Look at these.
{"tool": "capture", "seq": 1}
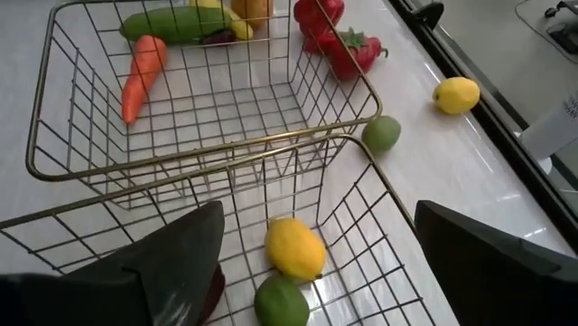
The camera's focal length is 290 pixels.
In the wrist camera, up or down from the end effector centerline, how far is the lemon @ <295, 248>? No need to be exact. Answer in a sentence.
Relative to where the jaws point in the wrist view, the lemon @ <295, 248> is 102 millimeters down.
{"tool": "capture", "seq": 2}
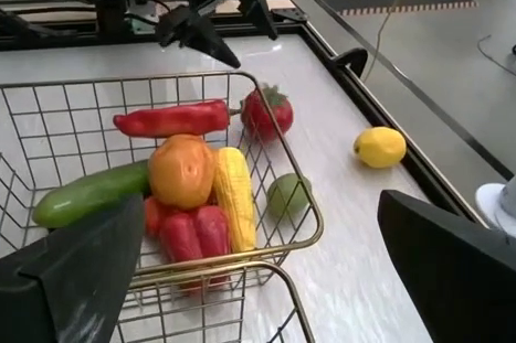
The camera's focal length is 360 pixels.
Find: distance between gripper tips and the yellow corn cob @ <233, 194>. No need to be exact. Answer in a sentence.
The yellow corn cob @ <233, 194> is located 250 millimeters from the end effector's fingertips.
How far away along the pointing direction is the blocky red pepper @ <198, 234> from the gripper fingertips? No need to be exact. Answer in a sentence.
The gripper's remaining advance to be level with the blocky red pepper @ <198, 234> is 172 millimeters.
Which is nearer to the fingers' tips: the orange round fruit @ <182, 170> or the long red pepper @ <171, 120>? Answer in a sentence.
Checking the orange round fruit @ <182, 170> against the long red pepper @ <171, 120>, the one nearer my gripper is the orange round fruit.
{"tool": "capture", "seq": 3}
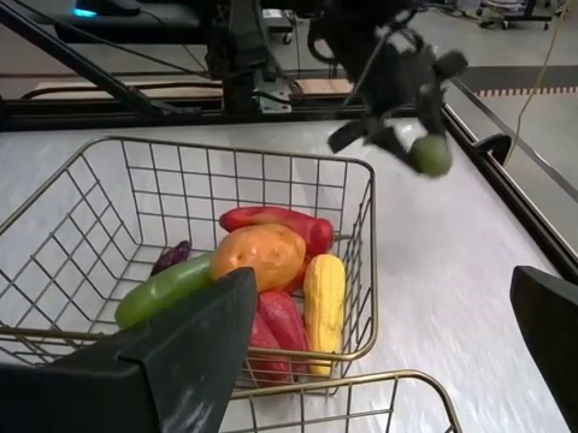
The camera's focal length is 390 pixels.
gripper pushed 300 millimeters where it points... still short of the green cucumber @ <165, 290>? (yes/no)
no
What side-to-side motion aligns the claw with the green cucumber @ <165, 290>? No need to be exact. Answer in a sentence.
With respect to the gripper tips, the lateral displacement of the green cucumber @ <165, 290> is 170 millimeters to the left.
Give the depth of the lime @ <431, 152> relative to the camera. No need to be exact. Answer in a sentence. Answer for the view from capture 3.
The range from the camera to the lime @ <431, 152> is 439 millimeters.
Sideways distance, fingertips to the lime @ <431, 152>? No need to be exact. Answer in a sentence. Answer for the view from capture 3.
Centering the tool tip on the lime @ <431, 152> calls for a sideways translation of 82 millimeters to the right.
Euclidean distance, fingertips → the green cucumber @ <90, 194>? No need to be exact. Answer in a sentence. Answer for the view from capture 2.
The gap between the jaw tips and the green cucumber @ <90, 194> is about 280 millimeters.
